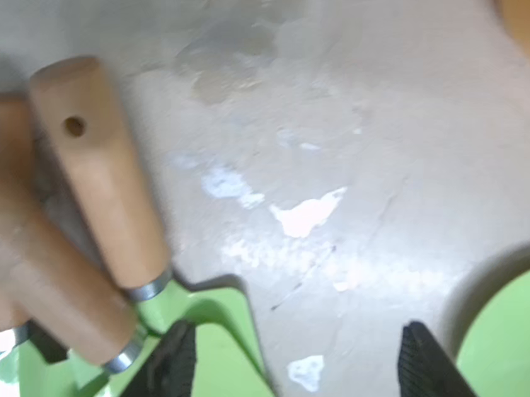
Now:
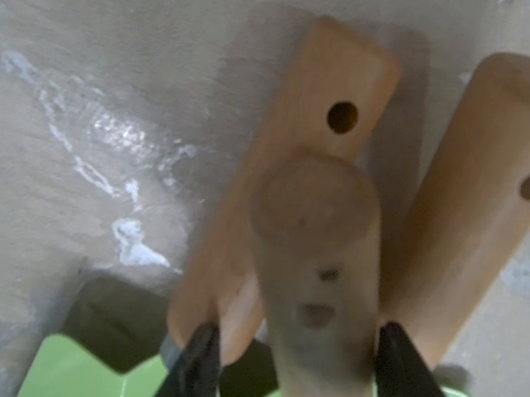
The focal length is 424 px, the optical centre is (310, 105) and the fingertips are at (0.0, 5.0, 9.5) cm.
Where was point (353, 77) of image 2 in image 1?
out of view
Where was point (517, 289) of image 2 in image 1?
[224, 195]
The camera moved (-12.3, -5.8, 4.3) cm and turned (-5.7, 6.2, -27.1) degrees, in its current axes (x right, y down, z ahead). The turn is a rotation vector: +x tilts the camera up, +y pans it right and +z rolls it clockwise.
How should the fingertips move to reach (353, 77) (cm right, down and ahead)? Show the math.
Same point in image 1: out of view, so can't triangulate
Depth by eye ≈ 8.4 cm
Right of the camera = (x - centre x) × depth / focal length = (353 - 310) × 8.4 / 424 = 0.9 cm
Down from the camera = (y - centre y) × depth / focal length = (77 - 105) × 8.4 / 424 = -0.6 cm
Offset = (right, down, depth) - fingertips = (0.9, -0.6, 8.4) - (0.0, 5.0, 9.5) = (0.9, -5.6, -1.1) cm
Between the fingers? no
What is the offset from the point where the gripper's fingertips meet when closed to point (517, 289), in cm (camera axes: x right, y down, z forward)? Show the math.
Same point in image 1: (224, 195)
Lens distortion: small
With the camera's turn undone = (224, 195) rotated by (5.7, -6.2, 27.1) degrees = (155, 95)
Disparity in x = 155 - 517 = -362 px
Pixels from centre = 155 - 310 = -155 px
Depth = (focal length × move right - pixels from centre × move ahead) / disparity = (424 × (-12.3) - (-155) × 4.3) / (-362) = (-5215.2 - (-666.5)) / (-362) = -4548.7 / (-362) = 12.6 cm
Right of the camera ≈ 6.2 cm
Down from the camera ≈ 5.1 cm
Offset = (right, down, depth) - fingertips = (6.2, 5.1, 12.6) - (0.0, 5.0, 9.5) = (6.2, 0.1, 3.1) cm
Between the fingers? no
